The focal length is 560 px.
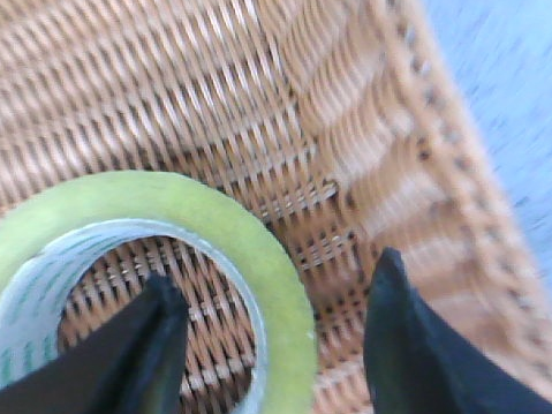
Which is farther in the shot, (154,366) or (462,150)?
(462,150)

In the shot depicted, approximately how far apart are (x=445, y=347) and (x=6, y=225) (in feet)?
0.458

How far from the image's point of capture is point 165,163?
0.757 feet

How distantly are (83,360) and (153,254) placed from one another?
0.146 meters

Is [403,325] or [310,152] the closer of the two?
[403,325]

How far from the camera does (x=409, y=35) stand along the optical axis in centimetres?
17.4

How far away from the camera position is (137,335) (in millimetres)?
93

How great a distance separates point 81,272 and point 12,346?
1.73 inches

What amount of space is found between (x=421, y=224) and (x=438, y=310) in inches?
1.24

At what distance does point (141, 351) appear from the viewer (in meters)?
0.092

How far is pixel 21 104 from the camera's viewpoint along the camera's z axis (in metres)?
0.235

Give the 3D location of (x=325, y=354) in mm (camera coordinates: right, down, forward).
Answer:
(19, 57, 222)

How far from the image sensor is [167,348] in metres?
0.102

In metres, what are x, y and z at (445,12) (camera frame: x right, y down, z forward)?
(0.074, -0.085, 0.246)

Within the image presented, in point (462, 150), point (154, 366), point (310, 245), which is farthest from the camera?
point (310, 245)

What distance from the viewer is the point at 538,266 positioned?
23.5 centimetres

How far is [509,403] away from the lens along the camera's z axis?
0.076 m

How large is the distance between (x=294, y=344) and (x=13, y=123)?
0.150 meters

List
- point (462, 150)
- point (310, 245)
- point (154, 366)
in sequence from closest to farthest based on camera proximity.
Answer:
point (154, 366) < point (462, 150) < point (310, 245)

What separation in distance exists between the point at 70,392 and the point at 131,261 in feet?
0.514

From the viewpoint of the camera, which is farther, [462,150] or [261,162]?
[261,162]

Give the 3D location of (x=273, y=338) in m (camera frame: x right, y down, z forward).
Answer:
(-0.001, 0.039, 0.171)

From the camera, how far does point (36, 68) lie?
0.236m
